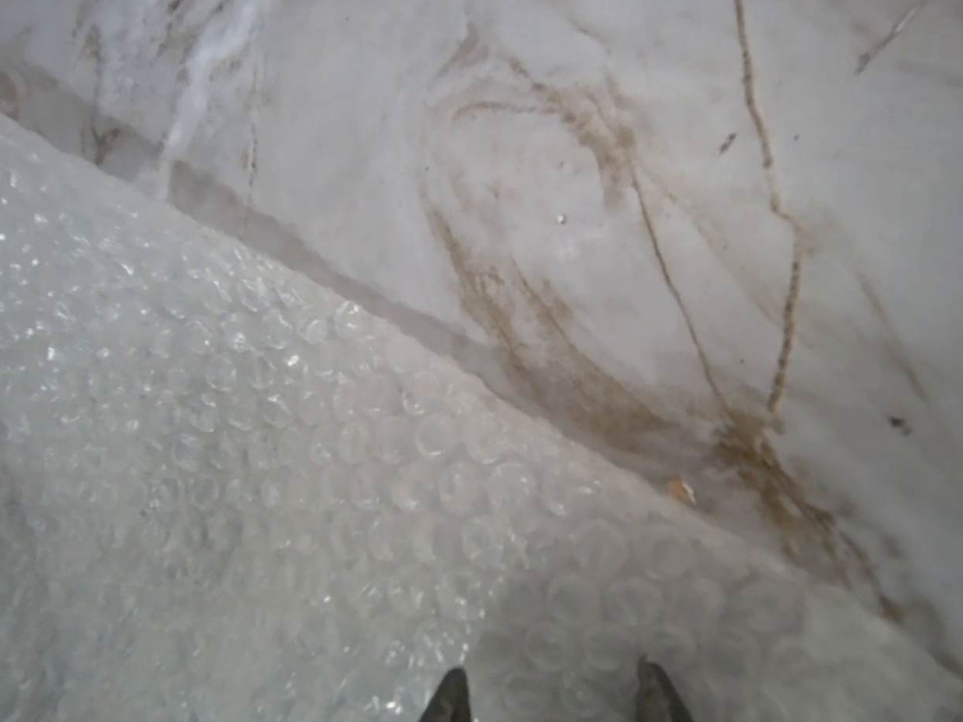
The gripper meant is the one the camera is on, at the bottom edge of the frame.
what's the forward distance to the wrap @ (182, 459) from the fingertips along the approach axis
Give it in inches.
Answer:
2.2 inches
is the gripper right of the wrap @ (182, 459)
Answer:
yes
